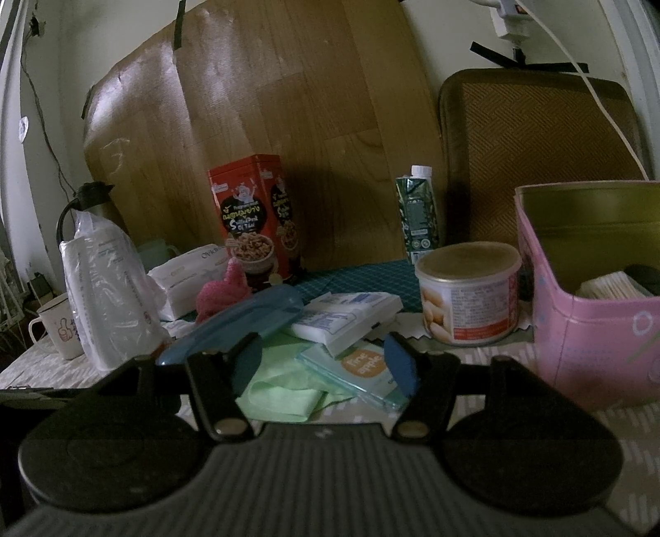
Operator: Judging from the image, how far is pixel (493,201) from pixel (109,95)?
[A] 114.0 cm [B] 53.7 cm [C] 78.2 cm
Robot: C
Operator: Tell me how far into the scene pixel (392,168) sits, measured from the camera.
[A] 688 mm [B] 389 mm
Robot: B
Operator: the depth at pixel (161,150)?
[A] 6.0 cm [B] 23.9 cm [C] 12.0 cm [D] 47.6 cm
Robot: D
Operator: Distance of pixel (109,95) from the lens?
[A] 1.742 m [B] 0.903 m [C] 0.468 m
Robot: C
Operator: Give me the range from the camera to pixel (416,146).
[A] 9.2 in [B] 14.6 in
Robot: B
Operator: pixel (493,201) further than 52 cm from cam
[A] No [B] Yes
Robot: A
